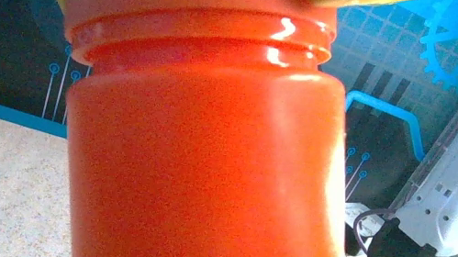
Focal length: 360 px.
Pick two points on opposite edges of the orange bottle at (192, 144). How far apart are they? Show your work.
Actual span: about 4.7 cm
Opposite edges: (69, 144), (342, 144)
Apparent span = 342 - 69 = 273 px
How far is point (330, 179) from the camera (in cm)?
5.9
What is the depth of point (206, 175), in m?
0.052
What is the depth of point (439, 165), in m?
0.395
